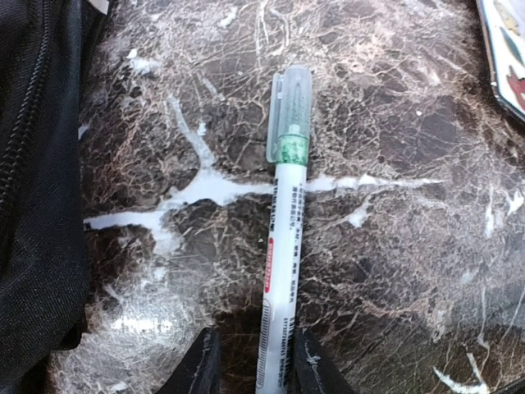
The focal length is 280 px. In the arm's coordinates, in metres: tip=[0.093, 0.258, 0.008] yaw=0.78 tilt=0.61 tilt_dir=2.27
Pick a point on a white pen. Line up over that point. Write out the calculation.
White pen: at (289, 127)
Spot straight below the gripper: (256, 340)
Gap right in the picture ≈ 0.012 m
Gap up in the picture ≈ 0.078 m
Picture right, in the arm's axes = (cos(yaw), sin(yaw)) = (cos(0.78), sin(0.78)) = (0.711, 0.703)
Picture up, in the arm's axes = (-sin(yaw), cos(yaw)) = (-0.703, 0.711)
Move = gap right * picture right + gap up * picture up = 0.012 * (0.711, 0.703) + 0.078 * (-0.703, 0.711) = (-0.046, 0.064) m
Goal = tip + move = (0.093, 0.258) + (-0.046, 0.064) = (0.047, 0.322) m
Distance to move = sqrt((-0.046)^2 + 0.064^2) = 0.079 m
Lined up before the move (within 0.02 m)? 0.079 >= 0.02, so no
